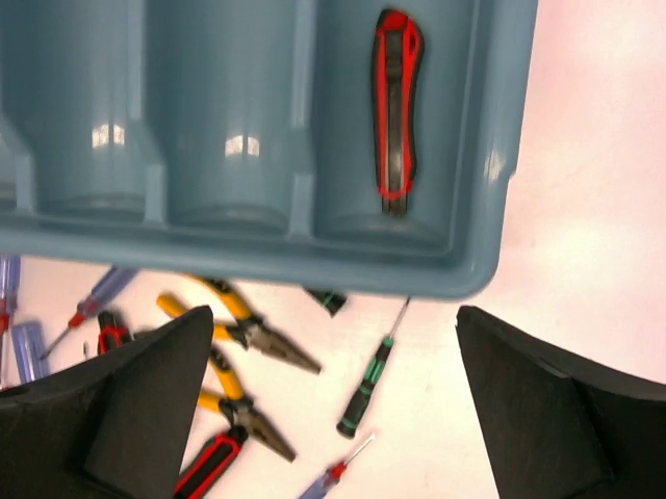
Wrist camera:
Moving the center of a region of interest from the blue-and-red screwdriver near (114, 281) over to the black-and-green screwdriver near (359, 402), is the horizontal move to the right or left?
Right.
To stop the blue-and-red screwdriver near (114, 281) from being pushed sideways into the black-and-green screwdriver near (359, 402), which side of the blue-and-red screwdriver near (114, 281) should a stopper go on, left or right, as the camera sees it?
Right.
